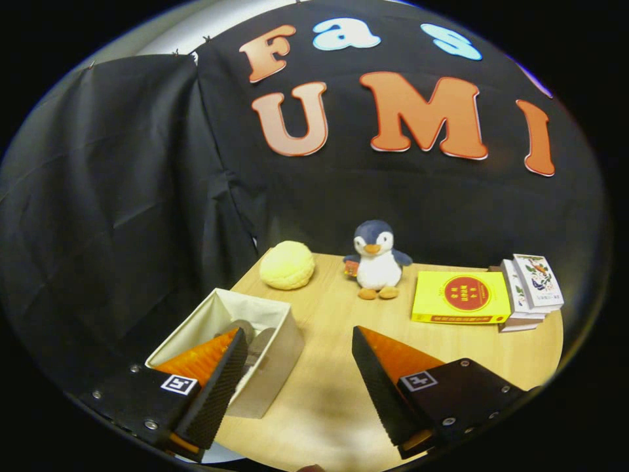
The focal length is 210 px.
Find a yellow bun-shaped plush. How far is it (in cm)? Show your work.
Position in the image: (285, 269)
Endpoints: (263, 259), (312, 271)
Apparent span = sqrt((312 - 263)**2 + (271 - 259)**2) = 50 px
Physical span ~ 14.8 cm
Depth = focal length * physical span / apparent span = 210 * 14.8 / 50 = 62.2 cm
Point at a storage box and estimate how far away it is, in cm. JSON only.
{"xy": [228, 307], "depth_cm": 44.8}
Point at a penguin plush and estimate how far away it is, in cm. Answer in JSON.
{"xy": [382, 261], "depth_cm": 51.4}
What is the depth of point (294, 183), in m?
0.840
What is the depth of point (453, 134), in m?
0.409
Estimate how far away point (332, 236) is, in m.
0.885
